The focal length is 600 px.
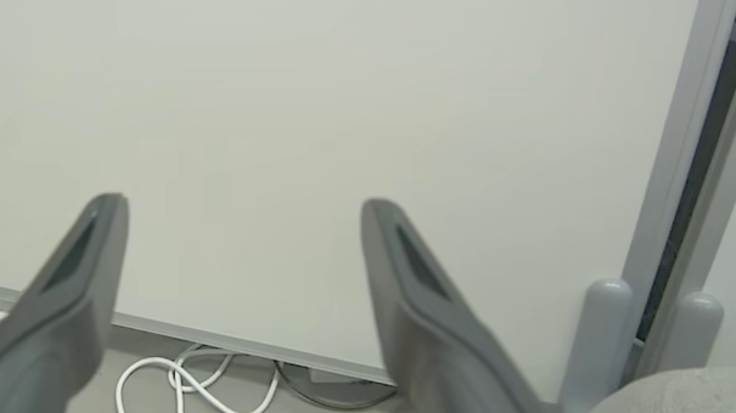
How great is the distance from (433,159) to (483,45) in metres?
0.12

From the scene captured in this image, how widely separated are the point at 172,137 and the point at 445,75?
0.29 meters

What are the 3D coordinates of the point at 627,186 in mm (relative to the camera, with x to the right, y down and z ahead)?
(230, -19, 591)

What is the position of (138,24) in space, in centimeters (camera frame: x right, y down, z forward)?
(-23.5, -18.8, 57.5)

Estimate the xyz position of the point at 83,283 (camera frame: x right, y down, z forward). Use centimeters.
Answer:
(-4.0, 1.1, 7.9)

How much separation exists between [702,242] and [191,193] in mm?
502

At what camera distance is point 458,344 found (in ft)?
0.27

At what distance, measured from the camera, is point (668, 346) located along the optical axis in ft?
2.11

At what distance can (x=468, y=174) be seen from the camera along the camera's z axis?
0.60m

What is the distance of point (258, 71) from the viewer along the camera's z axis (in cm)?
58.2

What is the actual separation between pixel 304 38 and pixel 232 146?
0.14m

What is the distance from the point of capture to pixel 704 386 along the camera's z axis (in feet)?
1.13

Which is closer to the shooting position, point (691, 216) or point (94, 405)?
point (691, 216)

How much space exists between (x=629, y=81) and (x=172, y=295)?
0.53 metres

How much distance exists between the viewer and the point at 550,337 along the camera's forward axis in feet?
2.18

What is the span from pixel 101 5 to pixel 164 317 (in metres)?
0.38

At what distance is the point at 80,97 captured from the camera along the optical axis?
2.021 feet

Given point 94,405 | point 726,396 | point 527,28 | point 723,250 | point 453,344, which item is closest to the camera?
point 453,344

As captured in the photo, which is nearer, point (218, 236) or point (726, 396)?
point (726, 396)

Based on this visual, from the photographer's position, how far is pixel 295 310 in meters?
0.69

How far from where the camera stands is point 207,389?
2.424 feet

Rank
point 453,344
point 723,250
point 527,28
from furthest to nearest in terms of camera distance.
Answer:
point 723,250, point 527,28, point 453,344

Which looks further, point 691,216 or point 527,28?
point 691,216
